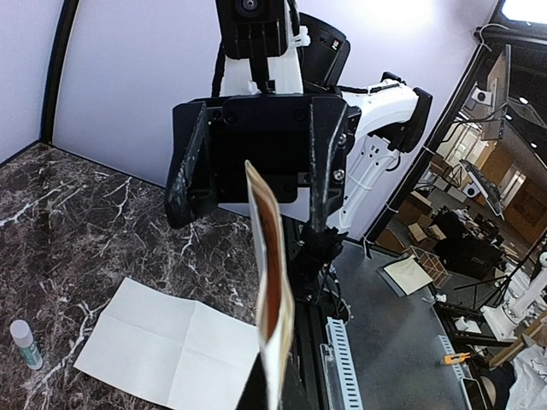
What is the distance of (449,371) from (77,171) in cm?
102.1

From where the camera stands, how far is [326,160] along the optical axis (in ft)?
0.391

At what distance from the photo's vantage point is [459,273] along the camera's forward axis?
3.019m

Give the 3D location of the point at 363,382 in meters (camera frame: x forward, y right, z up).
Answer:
(0.446, 0.176, -0.320)

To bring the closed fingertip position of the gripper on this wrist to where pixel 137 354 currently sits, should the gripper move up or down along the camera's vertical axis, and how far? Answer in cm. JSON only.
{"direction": "down", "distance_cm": 15.0}

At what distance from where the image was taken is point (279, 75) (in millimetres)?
166

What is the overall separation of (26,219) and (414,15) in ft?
3.101

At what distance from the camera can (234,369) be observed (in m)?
0.386

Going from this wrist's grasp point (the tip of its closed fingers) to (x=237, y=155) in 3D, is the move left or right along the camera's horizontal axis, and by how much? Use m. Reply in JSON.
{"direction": "left", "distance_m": 0.021}

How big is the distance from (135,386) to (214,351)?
5.17 inches

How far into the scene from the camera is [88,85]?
62.4 cm

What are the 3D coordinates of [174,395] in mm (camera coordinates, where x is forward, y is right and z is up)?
(315, -120, -247)

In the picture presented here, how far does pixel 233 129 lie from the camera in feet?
0.547

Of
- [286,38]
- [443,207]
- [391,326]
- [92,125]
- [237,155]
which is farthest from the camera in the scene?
[443,207]

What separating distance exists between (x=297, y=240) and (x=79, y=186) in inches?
21.41

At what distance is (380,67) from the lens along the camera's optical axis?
24.22 inches

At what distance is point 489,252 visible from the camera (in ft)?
9.523

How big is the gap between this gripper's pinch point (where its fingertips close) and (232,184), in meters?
0.117

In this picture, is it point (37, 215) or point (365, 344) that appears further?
point (365, 344)

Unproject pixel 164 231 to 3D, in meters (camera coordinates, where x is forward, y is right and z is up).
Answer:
(0.573, -0.208, -0.053)

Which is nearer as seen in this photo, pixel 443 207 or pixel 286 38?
pixel 286 38

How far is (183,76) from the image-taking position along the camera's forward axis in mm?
629

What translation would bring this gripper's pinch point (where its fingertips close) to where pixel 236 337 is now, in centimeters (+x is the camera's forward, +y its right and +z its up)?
(34.4, -5.1, -15.7)

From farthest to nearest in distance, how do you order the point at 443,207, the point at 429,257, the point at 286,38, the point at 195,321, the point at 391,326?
the point at 443,207, the point at 429,257, the point at 391,326, the point at 195,321, the point at 286,38

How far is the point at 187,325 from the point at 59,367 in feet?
0.670

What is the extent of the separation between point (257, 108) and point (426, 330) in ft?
2.442
